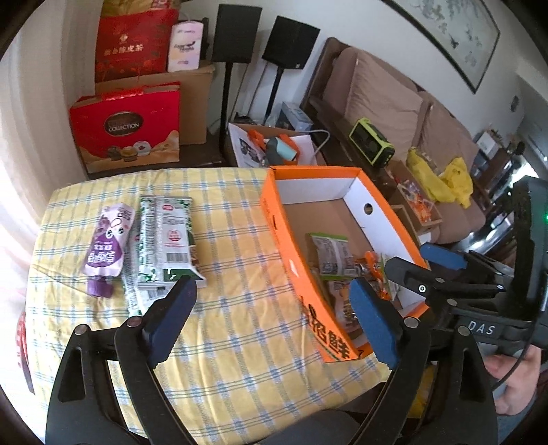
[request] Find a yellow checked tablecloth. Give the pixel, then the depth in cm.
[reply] [233, 240], 27.9 cm
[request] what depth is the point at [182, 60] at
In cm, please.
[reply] 44.6 cm.
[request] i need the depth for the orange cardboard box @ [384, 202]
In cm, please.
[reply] 30.1 cm.
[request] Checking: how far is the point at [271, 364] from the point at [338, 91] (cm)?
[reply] 102.7 cm.
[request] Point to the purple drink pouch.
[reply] [106, 243]
